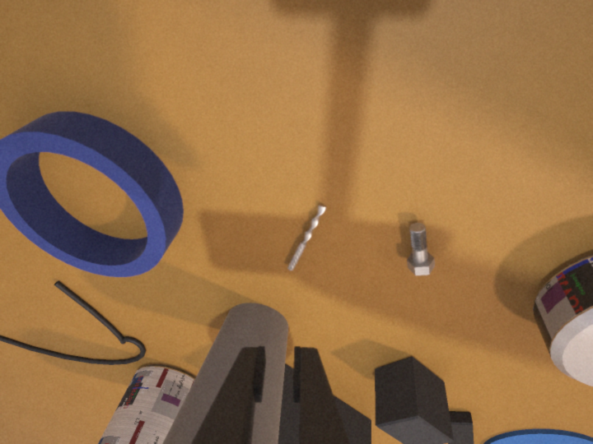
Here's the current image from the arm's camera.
Q: Estimate the camera's range to the bolt near (420, 254).
A: about 19.0 cm
Q: Estimate the camera's range to the block near (412, 404).
A: about 24.0 cm
Q: Estimate the camera's range to the cup near (218, 363).
A: about 21.8 cm
Q: Estimate the camera's range to the can near (148, 405).
A: about 30.6 cm
Q: Estimate the camera's range to point (50, 294).
A: about 29.3 cm
